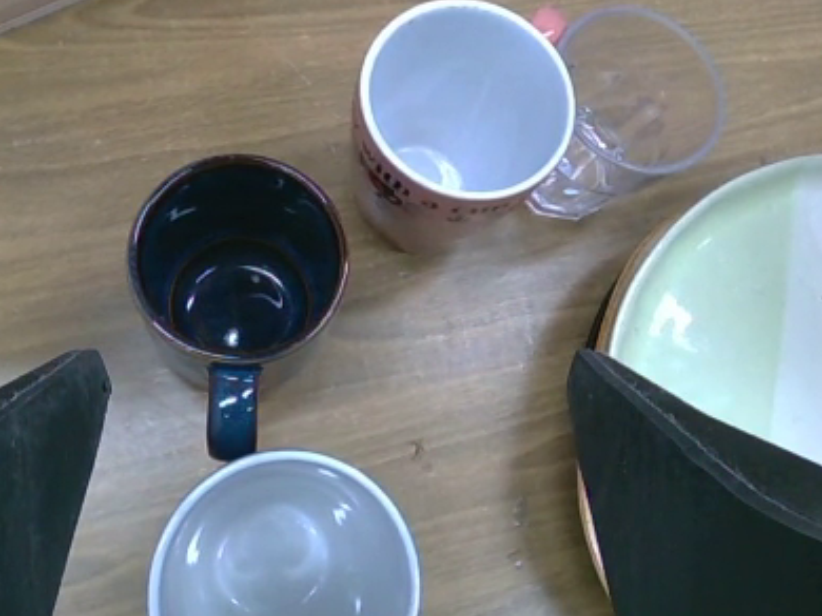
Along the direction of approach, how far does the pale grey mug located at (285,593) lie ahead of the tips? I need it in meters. about 0.013 meters
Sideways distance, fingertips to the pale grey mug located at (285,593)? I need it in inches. 0.9 inches to the left
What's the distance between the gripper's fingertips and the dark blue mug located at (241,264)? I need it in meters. about 0.161 meters
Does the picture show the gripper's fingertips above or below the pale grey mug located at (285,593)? above
